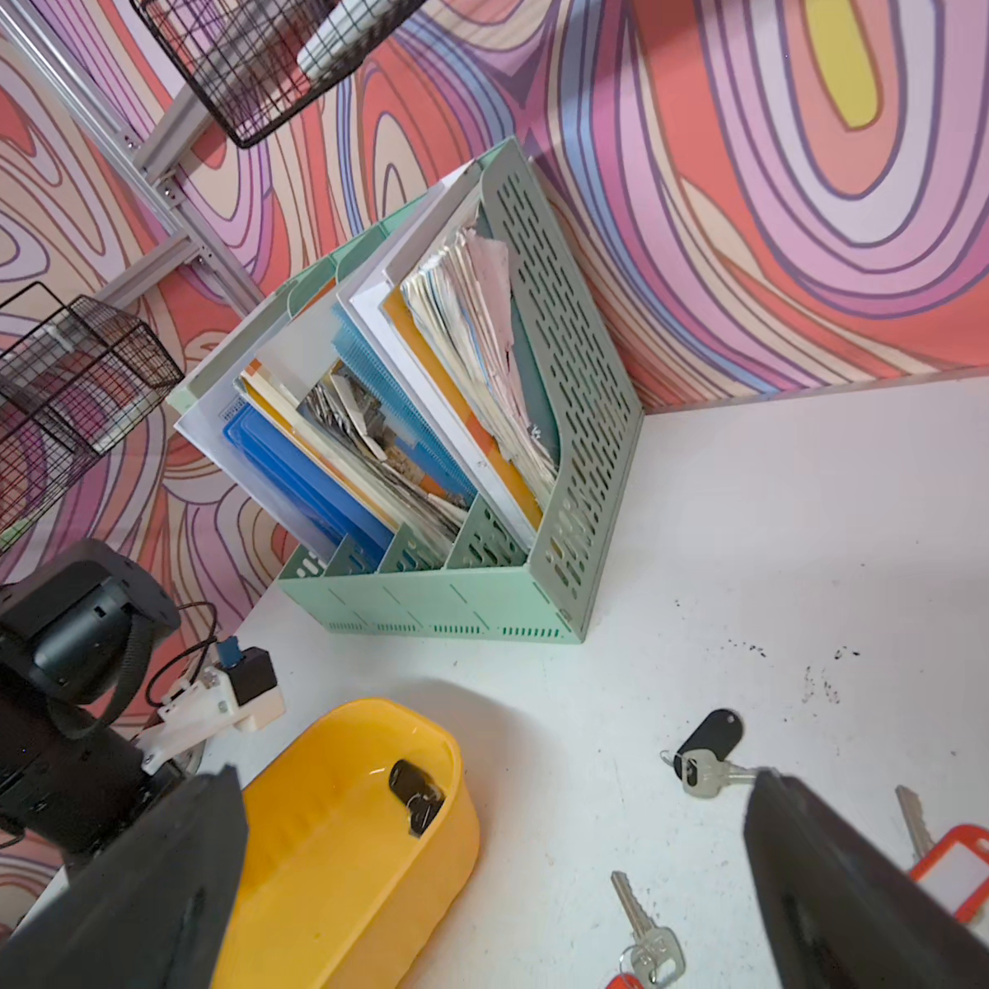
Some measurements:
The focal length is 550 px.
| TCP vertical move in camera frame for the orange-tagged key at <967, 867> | down |
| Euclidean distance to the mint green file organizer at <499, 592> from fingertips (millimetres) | 333 |
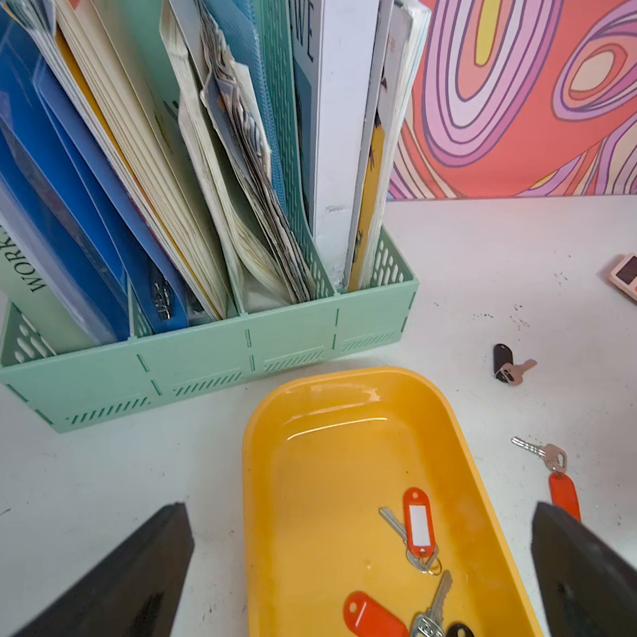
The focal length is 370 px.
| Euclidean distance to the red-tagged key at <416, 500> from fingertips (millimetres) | 238 |
